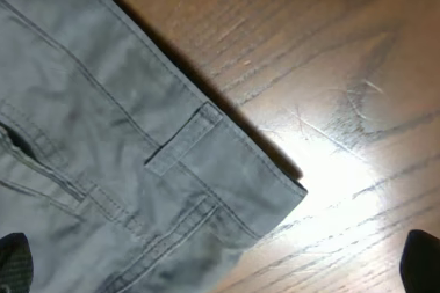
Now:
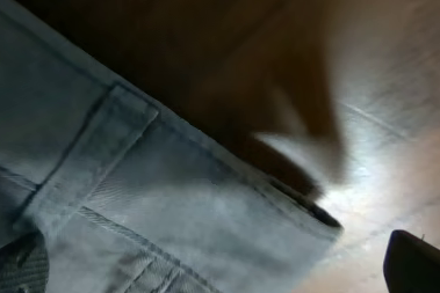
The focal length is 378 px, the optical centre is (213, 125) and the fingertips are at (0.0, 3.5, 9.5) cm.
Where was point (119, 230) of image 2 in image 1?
[193, 177]
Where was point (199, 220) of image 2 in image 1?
[233, 177]
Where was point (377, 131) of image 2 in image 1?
[331, 144]
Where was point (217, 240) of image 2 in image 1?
[241, 189]
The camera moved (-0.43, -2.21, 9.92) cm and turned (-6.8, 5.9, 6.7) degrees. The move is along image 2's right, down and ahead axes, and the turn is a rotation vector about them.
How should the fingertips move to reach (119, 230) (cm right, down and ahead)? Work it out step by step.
Same point in image 1: (193, 177)
Lens distortion: small
Corrected for the turn = (193, 177) rotated by (6.8, -5.9, -6.7) degrees = (158, 136)
Parallax in y = 136 − 230 = -94 px
Pixels from centre = 136 − 125 = 11 px
Depth = (focal length × move down − pixels from centre × move ahead) / parallax = (378 × (-2.21) − 11 × 9.92) / (-94) = (-835.38 − 109.12) / (-94) = -944.5 / (-94) = 10.0 cm
Right of the camera = (x − centre x) × depth / focal length = (119 − 213) × 10.0 / 378 = -2.5 cm
Down from the camera = (y − centre y) × depth / focal length = (230 − 125) × 10.0 / 378 = 2.8 cm
From the fingertips = (right, down, depth) − fingertips = (-2.5, 2.8, 10.0) − (0.0, 3.5, 9.5) = (-2.5, -0.7, 0.5) cm
If I closed now, would that point be between the fingertips? maybe
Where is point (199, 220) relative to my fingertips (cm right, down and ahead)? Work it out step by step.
Same point in image 1: (233, 177)
Lens distortion: small
Corrected for the turn = (233, 177) rotated by (6.8, -5.9, -6.7) degrees = (197, 131)
Parallax in y = 131 − 220 = -89 px
Pixels from centre = 131 − 125 = 6 px
Depth = (focal length × move down − pixels from centre × move ahead) / parallax = (378 × (-2.21) − 6 × 9.92) / (-89) = (-835.38 − 59.52) / (-89) = -894.9 / (-89) = 10.1 cm
Right of the camera = (x − centre x) × depth / focal length = (199 − 213) × 10.1 / 378 = -0.4 cm
Down from the camera = (y − centre y) × depth / focal length = (220 − 125) × 10.1 / 378 = 2.5 cm
From the fingertips = (right, down, depth) − fingertips = (-0.4, 2.5, 10.1) − (0.0, 3.5, 9.5) = (-0.4, -1.0, 0.6) cm
If I closed now, would that point be between the fingertips? maybe
